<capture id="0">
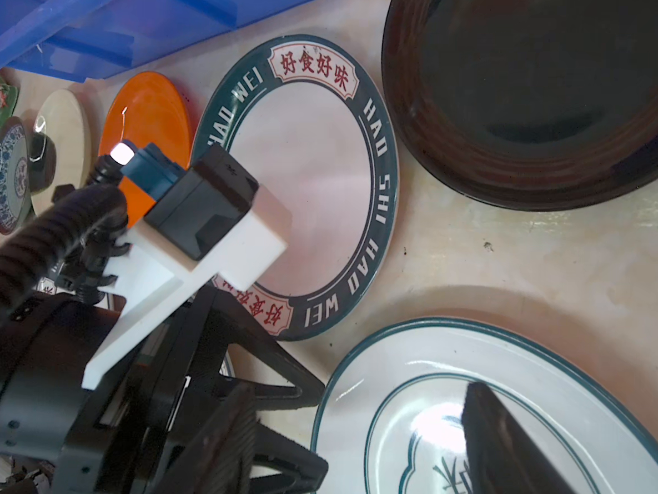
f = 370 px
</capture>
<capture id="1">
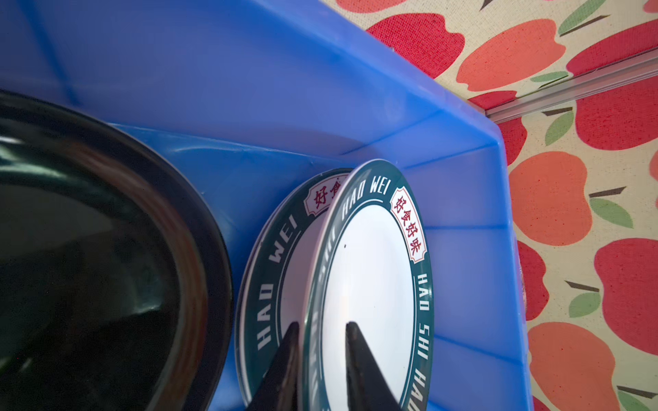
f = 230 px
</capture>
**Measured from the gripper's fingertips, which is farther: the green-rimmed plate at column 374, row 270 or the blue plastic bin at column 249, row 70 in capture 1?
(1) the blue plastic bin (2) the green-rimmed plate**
(1)

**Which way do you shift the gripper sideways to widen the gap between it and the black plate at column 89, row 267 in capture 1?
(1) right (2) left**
(1)

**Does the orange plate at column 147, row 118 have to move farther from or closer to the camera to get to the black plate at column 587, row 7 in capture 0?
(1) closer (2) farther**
(1)

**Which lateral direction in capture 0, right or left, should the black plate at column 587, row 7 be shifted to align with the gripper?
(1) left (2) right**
(1)

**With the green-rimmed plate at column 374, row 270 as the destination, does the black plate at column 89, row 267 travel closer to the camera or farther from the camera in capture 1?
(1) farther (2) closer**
(1)

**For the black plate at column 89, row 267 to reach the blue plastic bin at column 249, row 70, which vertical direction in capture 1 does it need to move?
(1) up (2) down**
(1)

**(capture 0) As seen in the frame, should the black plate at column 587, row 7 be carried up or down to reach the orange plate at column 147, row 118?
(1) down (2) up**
(1)

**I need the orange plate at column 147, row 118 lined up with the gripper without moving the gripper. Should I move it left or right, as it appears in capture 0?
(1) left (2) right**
(2)

